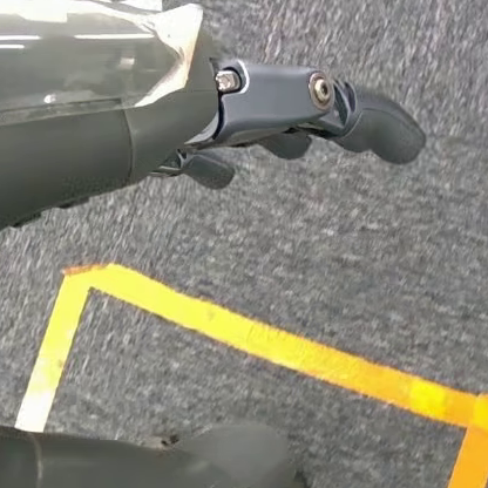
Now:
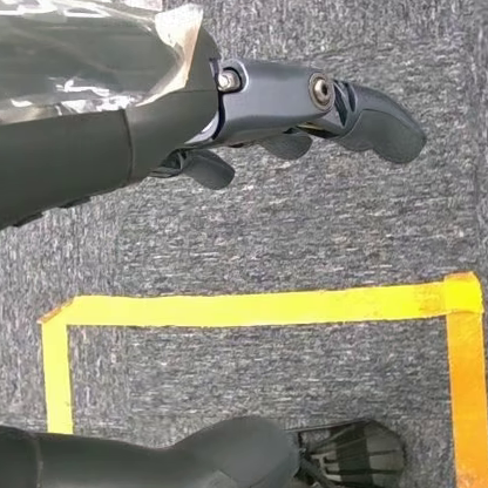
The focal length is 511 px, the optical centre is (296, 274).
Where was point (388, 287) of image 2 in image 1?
[424, 381]
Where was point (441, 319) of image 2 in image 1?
[461, 430]
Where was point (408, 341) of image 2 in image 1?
[422, 438]
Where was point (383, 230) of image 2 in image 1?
[440, 326]
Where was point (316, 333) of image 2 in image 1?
[338, 396]
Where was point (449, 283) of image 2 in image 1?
[482, 400]
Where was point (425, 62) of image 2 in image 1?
out of view
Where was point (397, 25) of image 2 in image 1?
out of view
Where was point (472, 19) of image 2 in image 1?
out of view
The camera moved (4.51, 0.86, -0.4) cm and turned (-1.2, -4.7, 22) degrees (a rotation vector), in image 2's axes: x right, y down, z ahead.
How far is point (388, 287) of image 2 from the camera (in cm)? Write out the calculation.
Match in image 1: (424, 381)
Lens distortion: small
With the camera's turn undone = (424, 381) rotated by (1.2, 4.7, -22) degrees = (498, 308)
Parallax in x = 498 − 388 = 110 px
Pixels from centre = 498 − 296 = 202 px
Depth = (focal length × move right − pixels from centre × move ahead) / parallax = (511 × 4.51 − 202 × (-0.4)) / 110 = (2304.61 − (-80.8)) / 110 = 2385.41 / 110 = 21.7 cm
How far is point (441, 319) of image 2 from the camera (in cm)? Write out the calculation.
Match in image 1: (461, 430)
Lens distortion: small
With the camera's turn undone = (461, 430) rotated by (1.2, 4.7, -22) degrees = (553, 341)
Parallax in x = 553 − 441 = 112 px
Pixels from centre = 553 − 296 = 257 px
Depth = (focal length × move right − pixels from centre × move ahead) / parallax = (511 × 4.51 − 257 × (-0.4)) / 112 = (2304.61 − (-102.8)) / 112 = 2407.41 / 112 = 21.5 cm
